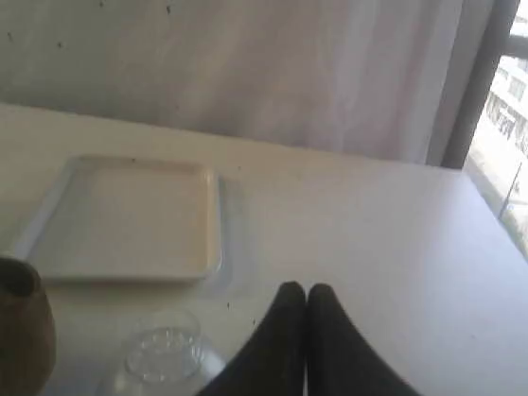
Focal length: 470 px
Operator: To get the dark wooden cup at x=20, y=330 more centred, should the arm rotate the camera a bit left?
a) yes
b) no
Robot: a
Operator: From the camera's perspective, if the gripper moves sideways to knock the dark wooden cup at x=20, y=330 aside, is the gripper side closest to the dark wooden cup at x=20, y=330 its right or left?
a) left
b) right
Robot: a
